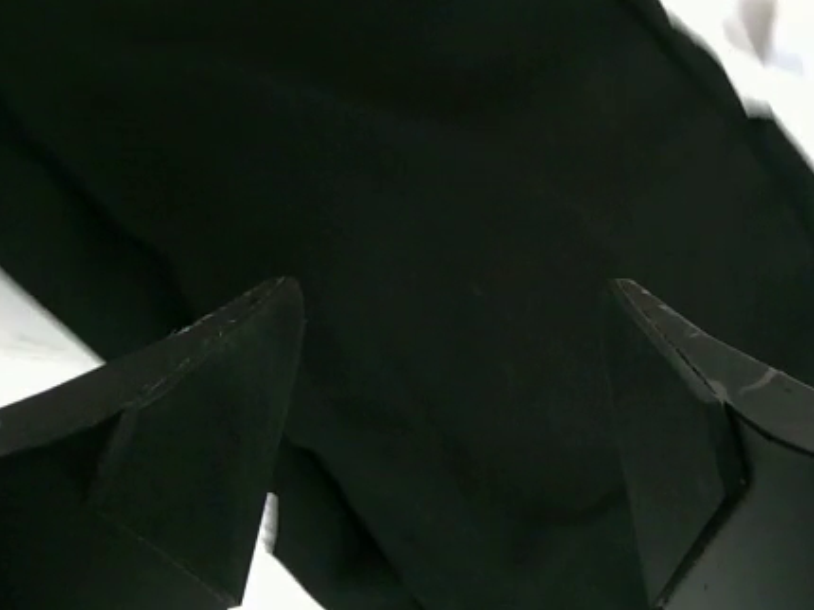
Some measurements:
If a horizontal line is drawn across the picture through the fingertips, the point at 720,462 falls below it.
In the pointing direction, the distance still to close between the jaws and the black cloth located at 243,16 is 12.4 centimeters.
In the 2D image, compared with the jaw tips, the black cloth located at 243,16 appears higher.
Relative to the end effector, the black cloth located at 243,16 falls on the left.
